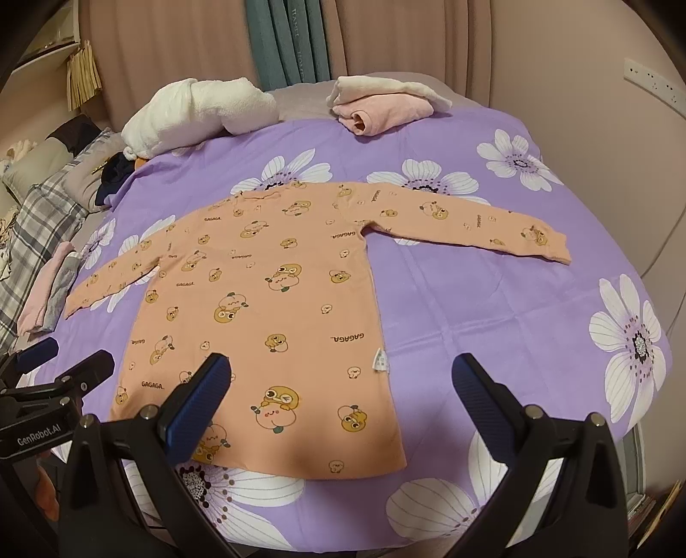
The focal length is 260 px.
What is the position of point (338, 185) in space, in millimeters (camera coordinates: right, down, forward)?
(-10, -175, 461)

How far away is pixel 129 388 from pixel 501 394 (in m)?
0.382

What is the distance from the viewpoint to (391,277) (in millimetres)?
319

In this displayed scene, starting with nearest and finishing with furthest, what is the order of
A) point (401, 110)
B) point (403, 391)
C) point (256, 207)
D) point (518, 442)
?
1. point (518, 442)
2. point (403, 391)
3. point (256, 207)
4. point (401, 110)

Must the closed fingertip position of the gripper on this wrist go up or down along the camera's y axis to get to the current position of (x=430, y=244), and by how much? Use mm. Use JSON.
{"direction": "up", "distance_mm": 87}

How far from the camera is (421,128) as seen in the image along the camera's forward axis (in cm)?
54.0

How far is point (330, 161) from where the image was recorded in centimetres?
52.7

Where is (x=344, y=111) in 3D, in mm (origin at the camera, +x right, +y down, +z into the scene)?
(2, -407, 540)

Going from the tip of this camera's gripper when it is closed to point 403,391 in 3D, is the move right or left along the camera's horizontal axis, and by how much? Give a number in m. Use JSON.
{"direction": "right", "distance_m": 0.054}

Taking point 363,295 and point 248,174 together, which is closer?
point 363,295

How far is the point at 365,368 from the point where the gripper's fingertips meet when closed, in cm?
12.7

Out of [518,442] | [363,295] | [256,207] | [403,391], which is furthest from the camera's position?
[256,207]

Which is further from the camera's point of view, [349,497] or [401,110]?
[401,110]

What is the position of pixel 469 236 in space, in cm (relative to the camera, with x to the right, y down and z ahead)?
(18.3, -6.6, 35.1)

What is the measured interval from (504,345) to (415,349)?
103 millimetres

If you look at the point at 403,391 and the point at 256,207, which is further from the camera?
the point at 256,207

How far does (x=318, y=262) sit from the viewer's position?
0.340m

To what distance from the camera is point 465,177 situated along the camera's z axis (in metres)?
0.463

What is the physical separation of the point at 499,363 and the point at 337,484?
0.198 m

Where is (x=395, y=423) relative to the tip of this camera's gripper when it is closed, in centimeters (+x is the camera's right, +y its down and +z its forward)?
(4.5, 8.9, 7.7)

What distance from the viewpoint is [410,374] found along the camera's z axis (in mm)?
238

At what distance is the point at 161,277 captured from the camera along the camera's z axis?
357 millimetres

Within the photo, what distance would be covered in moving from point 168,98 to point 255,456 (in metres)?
0.782

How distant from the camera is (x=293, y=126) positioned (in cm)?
57.8

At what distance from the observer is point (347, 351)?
10.22 inches

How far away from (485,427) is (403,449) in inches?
6.03

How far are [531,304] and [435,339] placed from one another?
14.4cm
